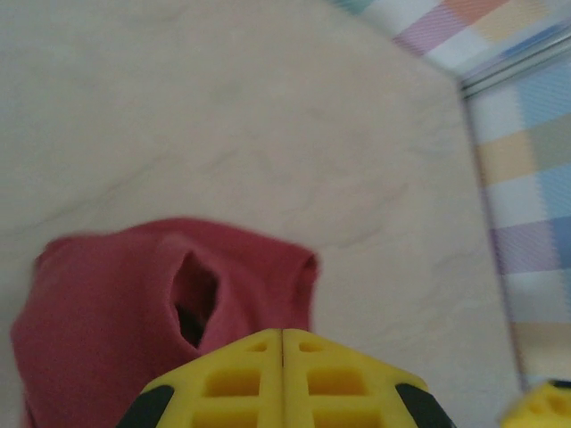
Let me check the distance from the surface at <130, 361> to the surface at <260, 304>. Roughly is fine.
Roughly 115 millimetres.

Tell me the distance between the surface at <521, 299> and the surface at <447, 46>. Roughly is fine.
470 millimetres or so.

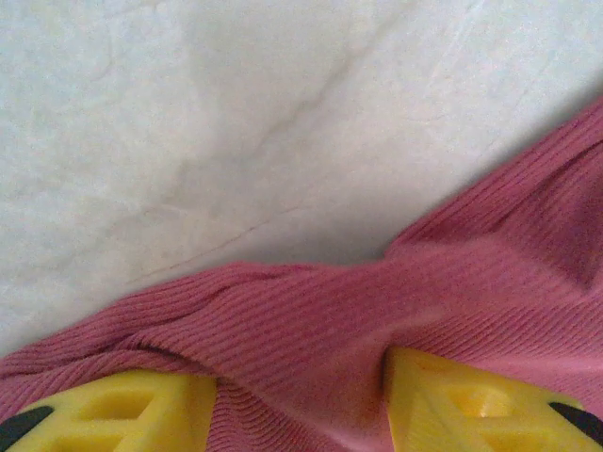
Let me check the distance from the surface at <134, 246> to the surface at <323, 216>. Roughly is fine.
Roughly 41 millimetres.

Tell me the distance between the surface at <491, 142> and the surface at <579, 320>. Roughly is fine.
48 millimetres or so.

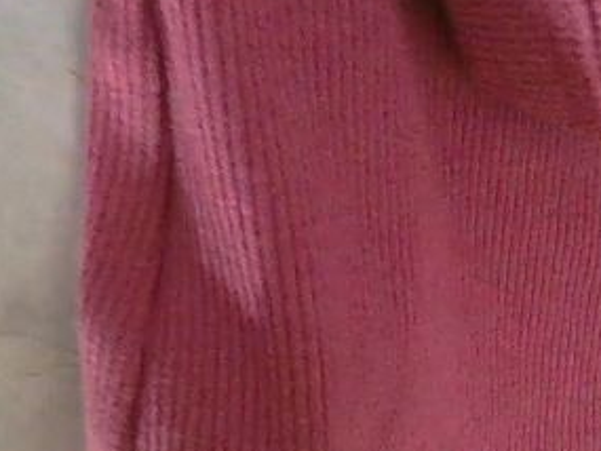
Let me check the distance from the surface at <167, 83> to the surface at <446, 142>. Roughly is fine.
Roughly 42 millimetres.

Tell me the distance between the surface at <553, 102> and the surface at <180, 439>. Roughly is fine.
61 millimetres or so.

